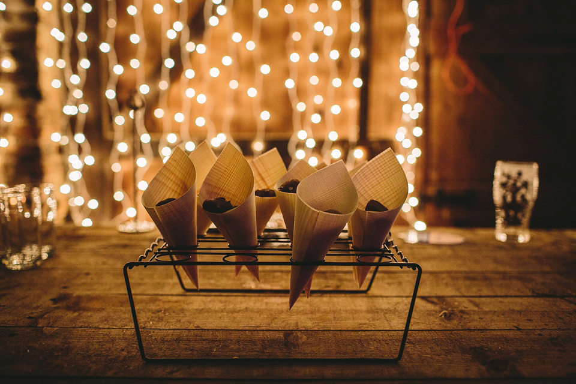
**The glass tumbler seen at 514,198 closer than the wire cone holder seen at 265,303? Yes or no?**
No.

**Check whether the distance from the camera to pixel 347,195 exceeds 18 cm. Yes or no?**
Yes.

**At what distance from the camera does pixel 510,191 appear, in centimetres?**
The camera is 82.8 cm from pixel 510,191.

